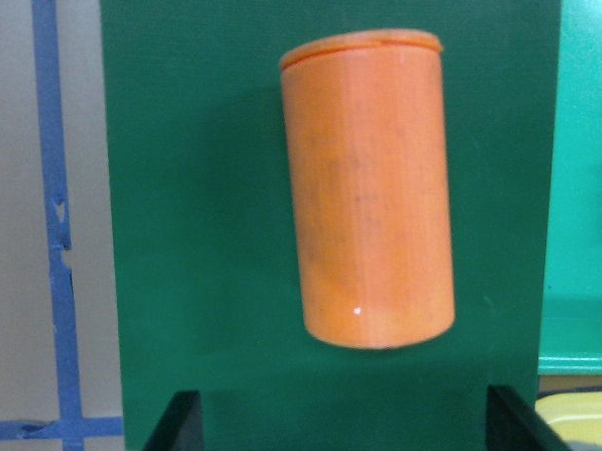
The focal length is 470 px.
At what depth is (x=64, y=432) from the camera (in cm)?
22.8

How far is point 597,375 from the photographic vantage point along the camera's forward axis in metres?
0.24

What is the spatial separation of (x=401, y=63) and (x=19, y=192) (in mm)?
180

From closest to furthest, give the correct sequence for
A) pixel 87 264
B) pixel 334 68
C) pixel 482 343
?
pixel 334 68 < pixel 482 343 < pixel 87 264

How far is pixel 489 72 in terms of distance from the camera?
0.16 metres

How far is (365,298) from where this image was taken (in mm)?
131

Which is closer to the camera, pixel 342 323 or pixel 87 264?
pixel 342 323

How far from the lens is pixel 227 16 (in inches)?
5.81

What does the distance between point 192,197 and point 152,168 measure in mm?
15

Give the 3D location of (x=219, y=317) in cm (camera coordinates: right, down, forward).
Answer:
(-2.7, 3.1, 15.8)

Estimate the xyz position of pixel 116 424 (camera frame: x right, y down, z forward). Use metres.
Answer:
(-0.091, 0.098, 0.231)

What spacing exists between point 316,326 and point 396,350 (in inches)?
1.59

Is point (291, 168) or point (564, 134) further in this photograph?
point (564, 134)

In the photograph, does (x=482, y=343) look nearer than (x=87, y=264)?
Yes

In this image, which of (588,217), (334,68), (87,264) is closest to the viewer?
(334,68)

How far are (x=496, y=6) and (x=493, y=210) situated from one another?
6.8 centimetres

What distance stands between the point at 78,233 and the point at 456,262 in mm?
167

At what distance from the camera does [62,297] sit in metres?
0.22

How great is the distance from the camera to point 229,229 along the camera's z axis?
0.509 ft

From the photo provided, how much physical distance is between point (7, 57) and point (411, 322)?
0.667ft

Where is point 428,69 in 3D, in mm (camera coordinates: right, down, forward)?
(35, -43, 130)

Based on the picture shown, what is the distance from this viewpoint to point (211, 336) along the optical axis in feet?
0.52

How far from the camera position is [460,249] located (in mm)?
164
